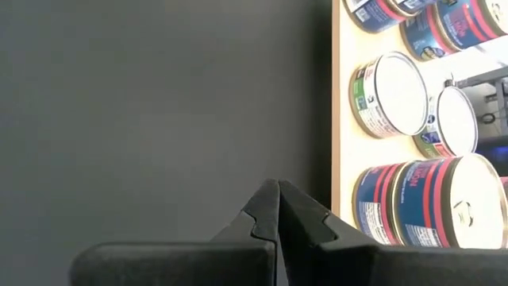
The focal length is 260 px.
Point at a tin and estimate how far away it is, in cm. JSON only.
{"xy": [389, 98], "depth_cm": 24.2}
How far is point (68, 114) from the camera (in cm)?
17.7
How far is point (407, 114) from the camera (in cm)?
25.2
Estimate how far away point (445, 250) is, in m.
0.035
